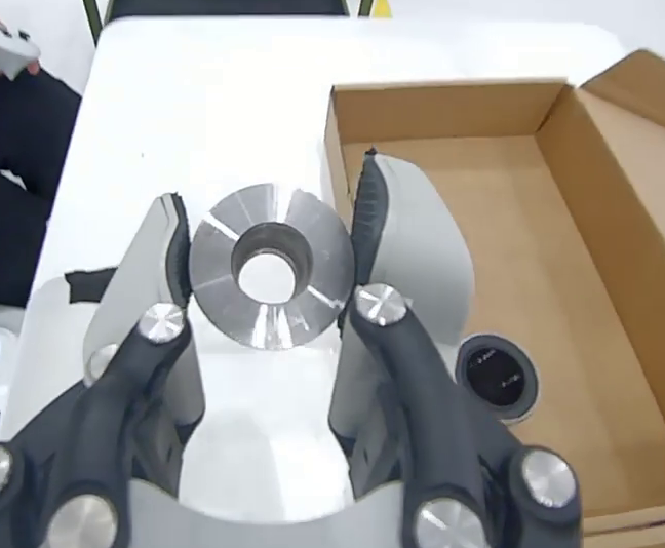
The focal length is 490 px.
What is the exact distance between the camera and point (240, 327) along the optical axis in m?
0.108

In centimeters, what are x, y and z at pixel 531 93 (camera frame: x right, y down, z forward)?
(17.2, -15.6, 41.7)

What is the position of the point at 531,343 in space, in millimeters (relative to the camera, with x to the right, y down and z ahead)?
(142, 48, 375)

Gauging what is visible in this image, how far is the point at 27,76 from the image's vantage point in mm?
528

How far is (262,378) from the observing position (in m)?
0.349

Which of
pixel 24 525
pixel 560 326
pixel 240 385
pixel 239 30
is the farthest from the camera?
pixel 239 30

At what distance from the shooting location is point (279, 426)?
337 mm

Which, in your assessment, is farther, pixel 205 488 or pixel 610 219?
pixel 610 219

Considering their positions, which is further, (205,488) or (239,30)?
(239,30)

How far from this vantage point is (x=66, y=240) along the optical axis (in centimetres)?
37.6

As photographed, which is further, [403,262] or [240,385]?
[240,385]

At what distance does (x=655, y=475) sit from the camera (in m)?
0.344

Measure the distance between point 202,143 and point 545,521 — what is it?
417 mm

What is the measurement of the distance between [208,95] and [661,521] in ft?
1.498

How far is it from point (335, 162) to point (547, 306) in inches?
7.75

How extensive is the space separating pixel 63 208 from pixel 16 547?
15.02 inches

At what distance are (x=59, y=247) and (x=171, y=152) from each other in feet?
0.410

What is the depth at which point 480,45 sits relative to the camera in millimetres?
521

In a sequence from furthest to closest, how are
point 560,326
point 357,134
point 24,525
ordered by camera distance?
point 357,134
point 560,326
point 24,525

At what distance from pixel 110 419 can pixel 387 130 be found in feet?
1.313

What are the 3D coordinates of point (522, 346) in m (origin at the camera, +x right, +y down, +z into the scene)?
(0.135, 0.050, 0.374)

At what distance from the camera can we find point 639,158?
393 mm

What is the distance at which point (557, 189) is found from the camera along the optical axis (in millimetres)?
439
